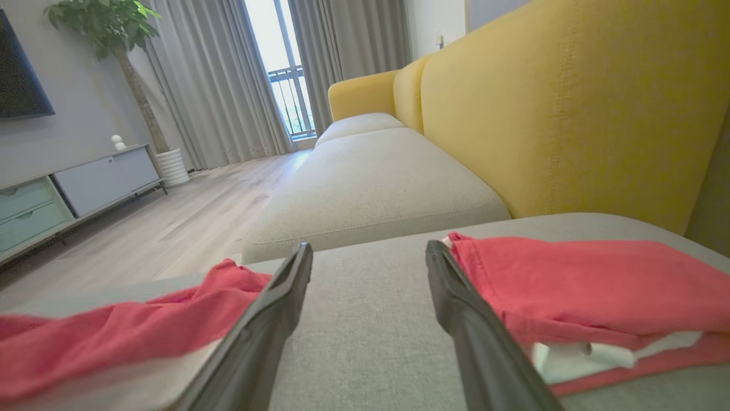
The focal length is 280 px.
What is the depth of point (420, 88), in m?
1.47
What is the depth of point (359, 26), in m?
3.08
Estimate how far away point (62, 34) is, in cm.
216.1
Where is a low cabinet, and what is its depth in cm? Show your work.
Position in the image: (74, 188)
Opposite edges: (61, 170), (82, 221)
Span in the image = sqrt((82 - 61)**2 + (221 - 170)**2) = 55 px
True span ~ 35.9 cm
Depth = focal length * true span / span in the image = 280 * 35.9 / 55 = 182.8 cm
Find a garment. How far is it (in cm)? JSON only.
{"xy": [113, 331], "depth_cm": 22.6}
